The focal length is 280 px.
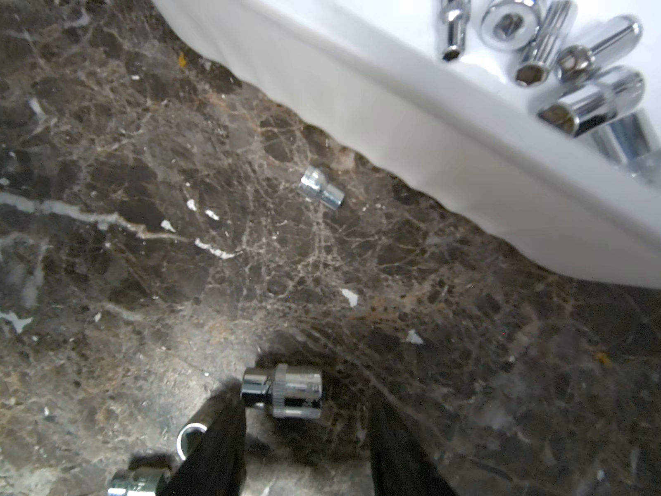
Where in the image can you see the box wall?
(440, 141)

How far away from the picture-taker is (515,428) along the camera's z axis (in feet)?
0.366

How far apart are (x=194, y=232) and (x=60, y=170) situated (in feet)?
0.217

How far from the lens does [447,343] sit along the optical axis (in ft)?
0.369

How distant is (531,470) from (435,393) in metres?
0.043

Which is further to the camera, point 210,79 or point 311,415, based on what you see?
point 210,79

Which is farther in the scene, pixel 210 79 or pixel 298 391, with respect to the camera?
pixel 210 79

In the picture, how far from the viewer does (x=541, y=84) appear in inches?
4.52

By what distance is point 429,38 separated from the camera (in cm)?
11.7

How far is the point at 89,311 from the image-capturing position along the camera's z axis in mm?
106

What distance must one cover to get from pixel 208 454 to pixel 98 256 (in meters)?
0.092

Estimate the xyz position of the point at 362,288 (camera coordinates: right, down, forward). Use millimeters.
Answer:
(12, 15, 112)

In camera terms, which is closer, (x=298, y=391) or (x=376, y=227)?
(x=298, y=391)

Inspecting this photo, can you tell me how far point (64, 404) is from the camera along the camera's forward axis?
10.3 cm

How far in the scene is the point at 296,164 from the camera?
0.377ft

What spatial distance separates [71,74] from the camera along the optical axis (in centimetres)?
11.4

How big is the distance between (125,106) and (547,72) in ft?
0.555

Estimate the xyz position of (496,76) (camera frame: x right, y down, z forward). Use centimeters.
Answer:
(6.4, -6.2, 11.6)
